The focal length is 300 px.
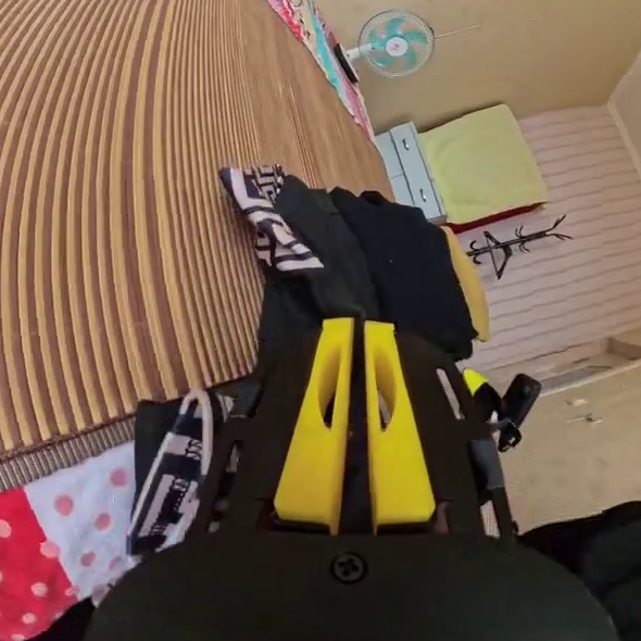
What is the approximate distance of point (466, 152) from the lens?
241.3 cm

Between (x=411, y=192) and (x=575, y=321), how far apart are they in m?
2.06

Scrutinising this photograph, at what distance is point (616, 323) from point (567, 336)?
1.939ft

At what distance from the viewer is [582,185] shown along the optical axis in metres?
2.19

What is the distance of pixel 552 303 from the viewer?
243.0 cm

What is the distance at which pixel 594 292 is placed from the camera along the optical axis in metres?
2.23

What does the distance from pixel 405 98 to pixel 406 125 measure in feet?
1.05

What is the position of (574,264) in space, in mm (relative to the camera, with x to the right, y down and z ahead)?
(2462, -583, 2307)

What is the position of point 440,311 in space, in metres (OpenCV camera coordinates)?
(0.273, -0.022, 0.663)

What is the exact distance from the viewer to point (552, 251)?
2388 millimetres

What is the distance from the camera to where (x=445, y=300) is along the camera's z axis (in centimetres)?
66.9

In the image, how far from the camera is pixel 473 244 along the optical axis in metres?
2.61

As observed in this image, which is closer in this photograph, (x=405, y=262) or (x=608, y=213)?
(x=405, y=262)

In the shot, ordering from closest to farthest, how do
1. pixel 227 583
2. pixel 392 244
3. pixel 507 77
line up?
1. pixel 227 583
2. pixel 392 244
3. pixel 507 77

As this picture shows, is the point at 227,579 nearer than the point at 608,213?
Yes

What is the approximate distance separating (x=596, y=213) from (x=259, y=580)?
367.1 centimetres

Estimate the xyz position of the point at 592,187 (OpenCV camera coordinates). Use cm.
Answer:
(272.0, -142.2, 214.8)

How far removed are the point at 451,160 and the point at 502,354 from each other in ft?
6.47

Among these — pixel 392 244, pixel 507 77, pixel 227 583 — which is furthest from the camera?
pixel 507 77

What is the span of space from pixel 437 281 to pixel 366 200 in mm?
251

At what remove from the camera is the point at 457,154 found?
8.029 feet

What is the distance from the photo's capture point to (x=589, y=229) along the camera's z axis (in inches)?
87.00
